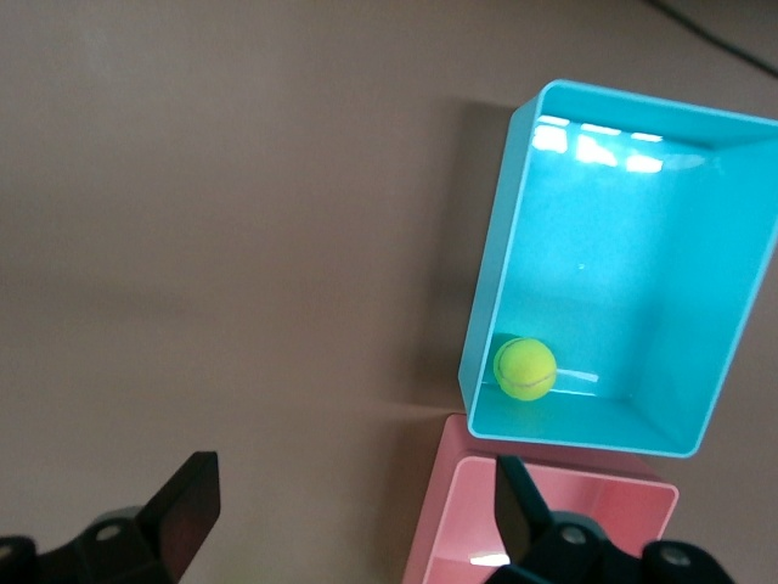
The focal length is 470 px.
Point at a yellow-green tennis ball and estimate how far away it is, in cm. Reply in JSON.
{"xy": [525, 364], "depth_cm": 49.5}
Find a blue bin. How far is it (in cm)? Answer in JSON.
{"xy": [630, 240], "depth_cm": 51.8}
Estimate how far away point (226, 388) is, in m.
0.54
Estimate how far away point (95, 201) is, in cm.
47.7
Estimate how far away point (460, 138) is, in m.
0.47
